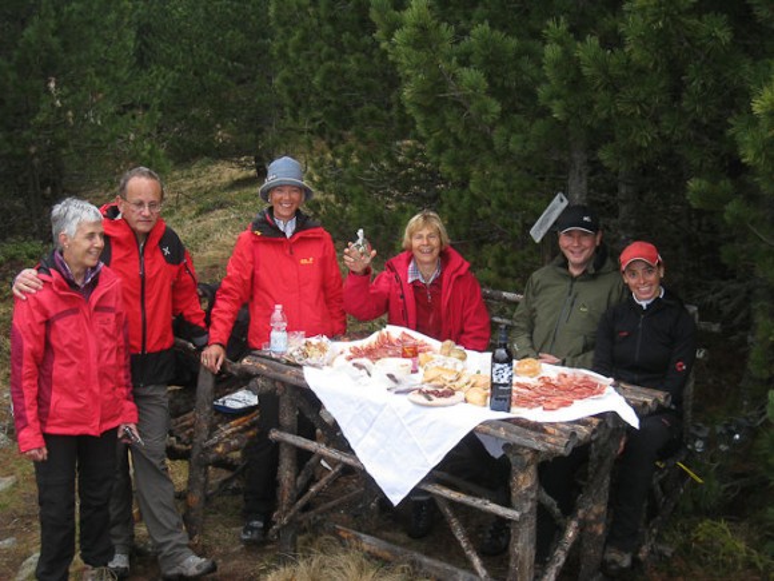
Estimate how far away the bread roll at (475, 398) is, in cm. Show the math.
Opposite edges: (464, 396), (488, 396)
Real size ≈ 10.9 cm
Size in the image = 488 − 464 = 24 px
Focal length ≈ 820 px
Distance = focal length × real size / size in the image = 820 × 10.9 / 24 = 372.4 cm
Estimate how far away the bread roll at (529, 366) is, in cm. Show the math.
Opposite edges: (514, 367), (541, 367)
Real size ≈ 13.6 cm
Size in the image = 541 − 514 = 27 px
Distance = focal length × real size / size in the image = 820 × 13.6 / 27 = 413.0 cm
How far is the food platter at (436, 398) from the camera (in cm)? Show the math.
Opposite edges: (408, 397), (464, 398)
Real size ≈ 25.3 cm
Size in the image = √((464 − 408)² + (398 − 397)²) = 56 px
Distance = focal length × real size / size in the image = 820 × 25.3 / 56 = 370.5 cm
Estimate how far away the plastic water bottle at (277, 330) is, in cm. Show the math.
Opposite edges: (278, 304), (278, 355)
Real size ≈ 27.4 cm
Size in the image = 355 − 304 = 51 px
Distance = focal length × real size / size in the image = 820 × 27.4 / 51 = 440.5 cm
